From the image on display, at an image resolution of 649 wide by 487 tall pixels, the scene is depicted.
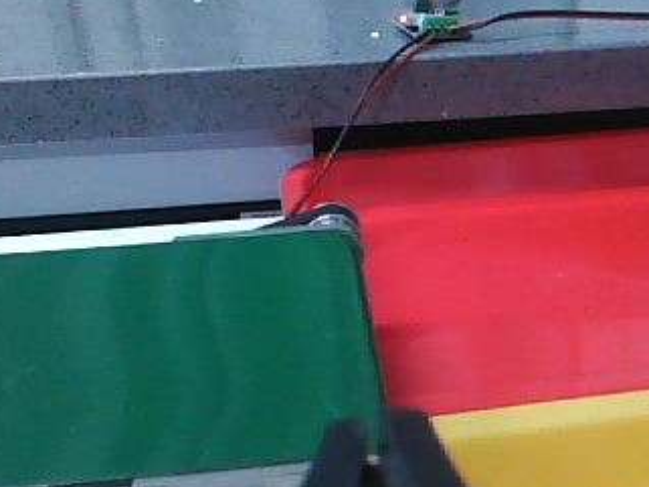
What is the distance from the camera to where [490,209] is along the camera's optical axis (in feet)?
1.929

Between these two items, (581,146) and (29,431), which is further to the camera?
(581,146)

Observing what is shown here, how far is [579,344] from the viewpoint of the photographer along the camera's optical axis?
1.505ft

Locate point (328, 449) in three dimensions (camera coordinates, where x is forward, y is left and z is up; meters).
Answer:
(0.106, 0.000, -0.022)

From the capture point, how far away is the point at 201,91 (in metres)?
0.556

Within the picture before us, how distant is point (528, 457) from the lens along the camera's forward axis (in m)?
0.361

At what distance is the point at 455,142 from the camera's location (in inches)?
23.38

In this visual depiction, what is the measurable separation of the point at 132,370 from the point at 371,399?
0.083 metres

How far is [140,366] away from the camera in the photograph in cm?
34.3

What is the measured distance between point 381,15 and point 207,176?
0.522ft

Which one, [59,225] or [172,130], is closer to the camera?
[172,130]

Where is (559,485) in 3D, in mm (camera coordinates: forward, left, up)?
(363, -86, -89)

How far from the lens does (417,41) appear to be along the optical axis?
0.562m

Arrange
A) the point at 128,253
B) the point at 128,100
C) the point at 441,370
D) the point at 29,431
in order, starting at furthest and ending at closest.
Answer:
the point at 128,100 > the point at 441,370 > the point at 128,253 > the point at 29,431

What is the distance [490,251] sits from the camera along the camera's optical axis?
54.1 cm

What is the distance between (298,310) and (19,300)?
0.108 metres

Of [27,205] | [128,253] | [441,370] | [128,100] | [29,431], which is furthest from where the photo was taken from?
[27,205]

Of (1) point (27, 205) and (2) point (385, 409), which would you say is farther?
(1) point (27, 205)

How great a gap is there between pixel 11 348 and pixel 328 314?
0.112 m

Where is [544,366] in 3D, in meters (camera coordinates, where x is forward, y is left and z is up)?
(0.446, -0.099, -0.056)

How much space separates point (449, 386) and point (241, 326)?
11.8 cm

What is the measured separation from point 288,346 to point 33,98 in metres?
0.276

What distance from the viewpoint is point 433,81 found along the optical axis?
1.833 ft
